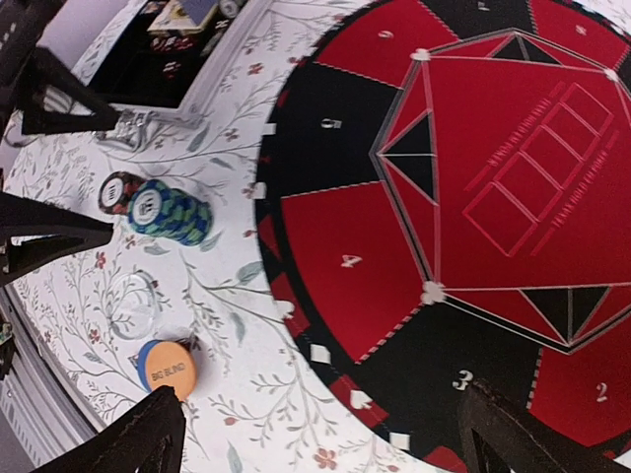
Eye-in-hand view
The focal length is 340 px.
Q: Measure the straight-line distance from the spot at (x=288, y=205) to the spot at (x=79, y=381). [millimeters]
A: 284 mm
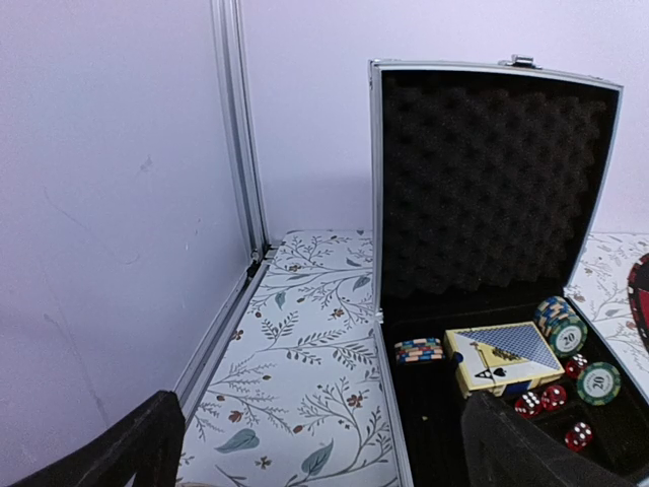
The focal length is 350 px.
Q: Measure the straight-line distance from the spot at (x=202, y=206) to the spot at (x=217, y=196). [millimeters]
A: 40 mm
